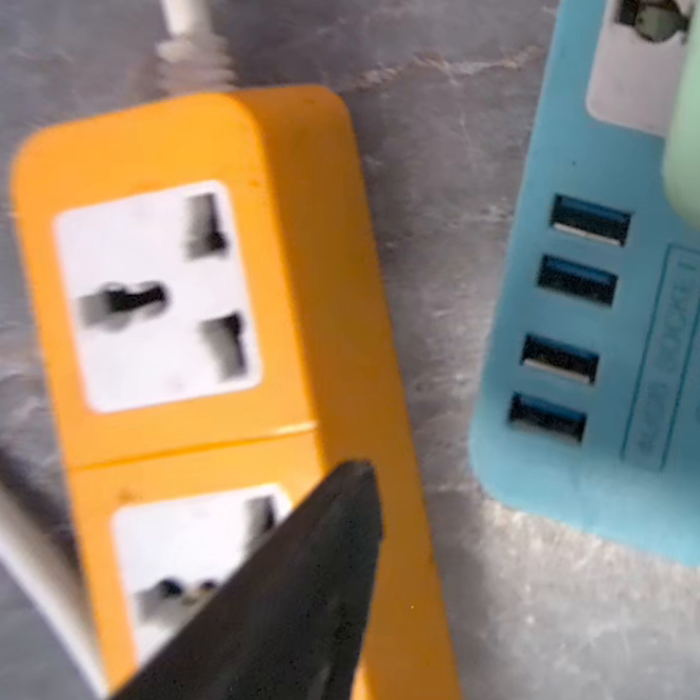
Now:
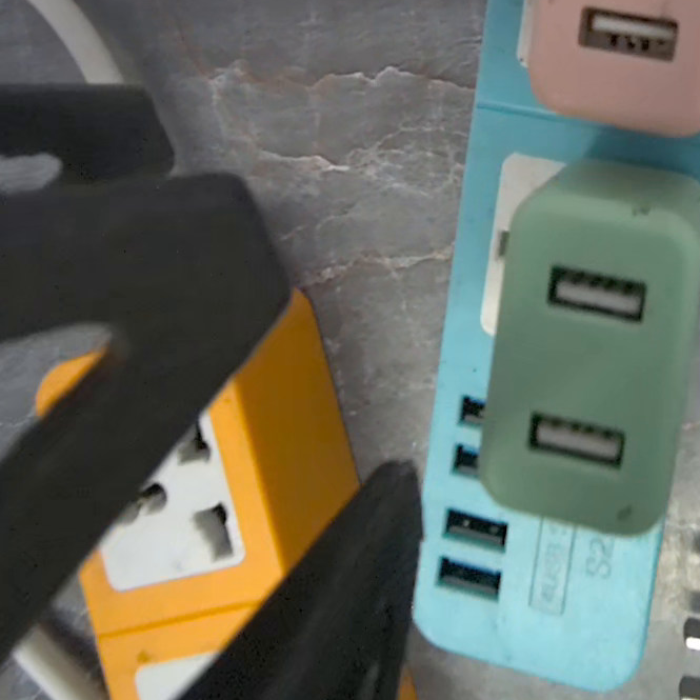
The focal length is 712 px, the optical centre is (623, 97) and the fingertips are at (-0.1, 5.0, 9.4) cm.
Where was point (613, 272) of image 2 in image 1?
out of view
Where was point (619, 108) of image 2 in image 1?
out of view
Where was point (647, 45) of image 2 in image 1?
out of view
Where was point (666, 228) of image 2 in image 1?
out of view
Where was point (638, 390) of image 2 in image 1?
out of view
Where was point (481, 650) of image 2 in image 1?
[557, 510]
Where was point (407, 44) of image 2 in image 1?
out of view
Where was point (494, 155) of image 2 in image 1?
out of view
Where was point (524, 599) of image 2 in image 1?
[615, 450]
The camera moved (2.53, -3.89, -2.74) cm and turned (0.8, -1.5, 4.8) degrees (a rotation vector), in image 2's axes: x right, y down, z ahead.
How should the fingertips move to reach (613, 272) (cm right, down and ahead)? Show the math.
Match in image 1: out of view, so can't triangulate
Depth ≈ 9.0 cm
Right of the camera = (x - centre x) · depth / focal length = (613 - 623) · 9.0 / 712 = -0.1 cm
Down from the camera = (y - centre y) · depth / focal length = (272 - 97) · 9.0 / 712 = 2.2 cm
Offset = (right, down, depth) - fingertips = (-0.1, 2.2, 9.0) - (-0.1, 5.0, 9.4) = (0.0, -2.8, -0.4) cm
Between the fingers? no
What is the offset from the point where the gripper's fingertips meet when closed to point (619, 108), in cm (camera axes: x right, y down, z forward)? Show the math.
Match in image 1: out of view, so can't triangulate
Depth ≈ 9.0 cm
Right of the camera = (x - centre x) · depth / focal length = (619 - 623) · 9.0 / 712 = -0.1 cm
Down from the camera = (y - centre y) · depth / focal length = (108 - 97) · 9.0 / 712 = 0.1 cm
Offset = (right, down, depth) - fingertips = (-0.1, 0.1, 9.0) - (-0.1, 5.0, 9.4) = (0.0, -4.9, -0.4) cm
Between the fingers? no
